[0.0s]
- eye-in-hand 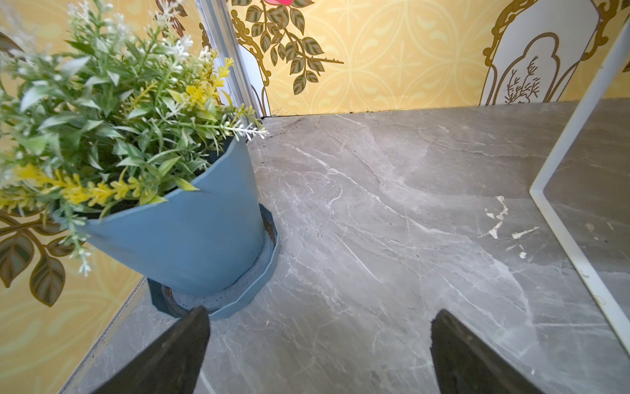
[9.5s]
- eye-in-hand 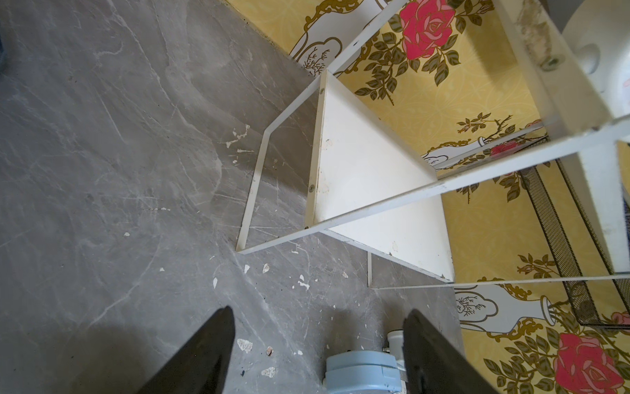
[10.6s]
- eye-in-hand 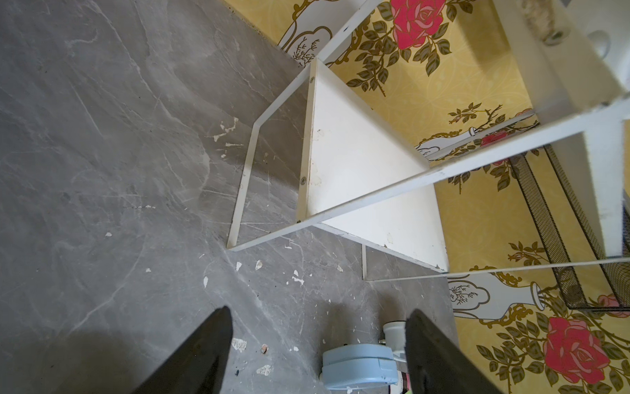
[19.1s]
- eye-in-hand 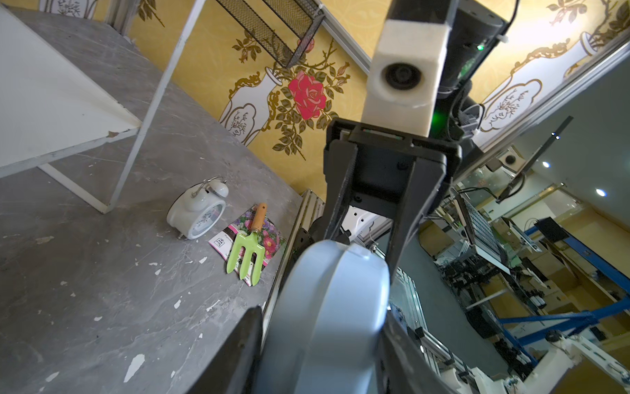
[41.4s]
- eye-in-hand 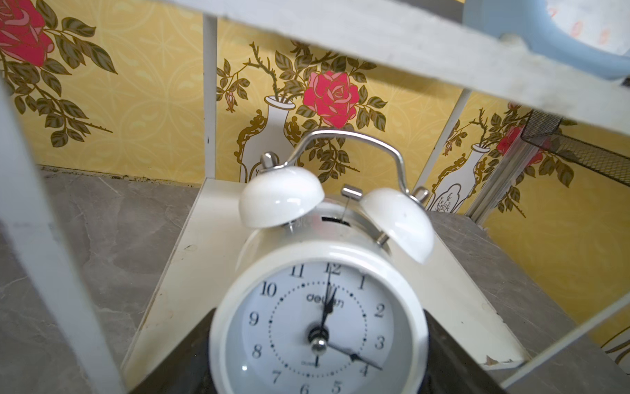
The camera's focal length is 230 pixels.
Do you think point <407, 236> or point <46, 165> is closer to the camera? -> Point <407, 236>.
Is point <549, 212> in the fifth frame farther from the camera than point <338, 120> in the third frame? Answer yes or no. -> Yes.
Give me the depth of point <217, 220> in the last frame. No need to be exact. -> 229 mm.
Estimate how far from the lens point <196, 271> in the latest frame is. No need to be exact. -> 181 mm.
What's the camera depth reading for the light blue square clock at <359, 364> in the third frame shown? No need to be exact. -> 297 mm.
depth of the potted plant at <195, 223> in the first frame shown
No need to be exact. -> 157 mm.
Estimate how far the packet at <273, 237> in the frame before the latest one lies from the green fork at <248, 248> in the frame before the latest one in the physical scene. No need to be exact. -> 84 mm.
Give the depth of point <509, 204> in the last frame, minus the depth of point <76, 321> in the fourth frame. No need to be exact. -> 424 mm.
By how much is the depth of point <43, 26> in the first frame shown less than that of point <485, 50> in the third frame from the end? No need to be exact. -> 318 mm.
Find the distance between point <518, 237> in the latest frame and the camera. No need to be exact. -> 650 mm.
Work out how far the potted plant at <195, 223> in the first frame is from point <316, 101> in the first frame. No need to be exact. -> 410 mm.
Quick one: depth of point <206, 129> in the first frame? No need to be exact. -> 153 mm.
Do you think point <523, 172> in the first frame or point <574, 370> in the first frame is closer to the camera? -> Point <574, 370> in the first frame.
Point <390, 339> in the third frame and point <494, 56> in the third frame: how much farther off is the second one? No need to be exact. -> 113 mm.
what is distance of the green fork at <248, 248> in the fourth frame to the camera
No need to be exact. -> 480 mm.
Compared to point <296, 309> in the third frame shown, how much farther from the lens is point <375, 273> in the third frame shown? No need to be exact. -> 154 mm.
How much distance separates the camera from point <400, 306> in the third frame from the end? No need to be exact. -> 530 mm.
